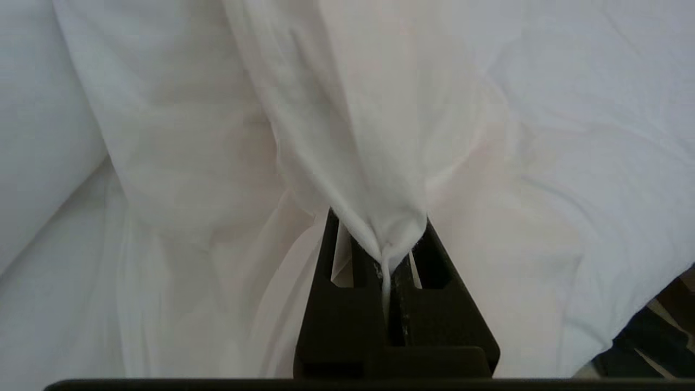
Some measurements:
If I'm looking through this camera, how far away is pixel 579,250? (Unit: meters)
0.29 m
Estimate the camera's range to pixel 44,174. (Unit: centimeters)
19 cm
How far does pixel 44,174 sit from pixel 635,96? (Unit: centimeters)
52 cm
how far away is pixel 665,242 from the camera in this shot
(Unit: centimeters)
33 cm
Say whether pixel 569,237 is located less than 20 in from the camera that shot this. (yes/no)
Yes
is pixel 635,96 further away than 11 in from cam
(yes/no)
Yes
